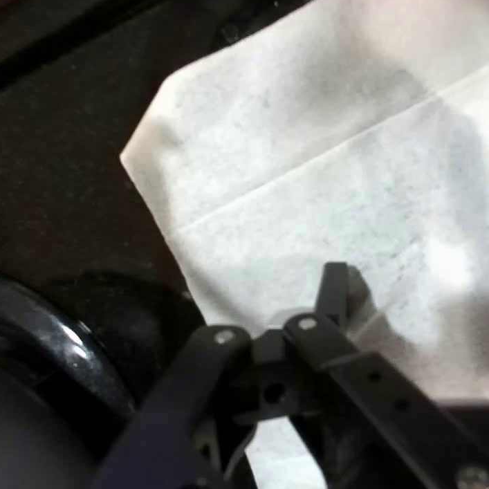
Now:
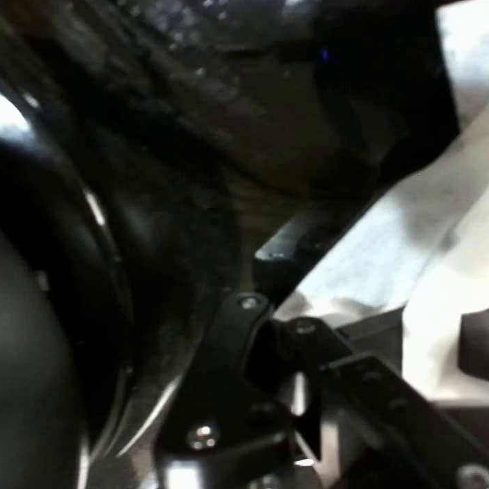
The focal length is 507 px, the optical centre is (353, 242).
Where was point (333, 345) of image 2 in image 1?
on the gripper
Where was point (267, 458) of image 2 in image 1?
on the gripper
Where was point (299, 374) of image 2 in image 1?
on the gripper
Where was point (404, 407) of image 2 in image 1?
on the gripper
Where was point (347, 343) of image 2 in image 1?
on the gripper
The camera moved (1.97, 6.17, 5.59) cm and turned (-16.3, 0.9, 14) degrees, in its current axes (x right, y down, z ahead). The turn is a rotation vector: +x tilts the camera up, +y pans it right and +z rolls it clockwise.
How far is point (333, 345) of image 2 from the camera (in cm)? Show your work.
Same point in image 1: it moves with the camera, so can't triangulate
Depth by eye: about 10.9 cm
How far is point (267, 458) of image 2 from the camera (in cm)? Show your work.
Same point in image 1: it moves with the camera, so can't triangulate
Depth by eye: about 8.1 cm
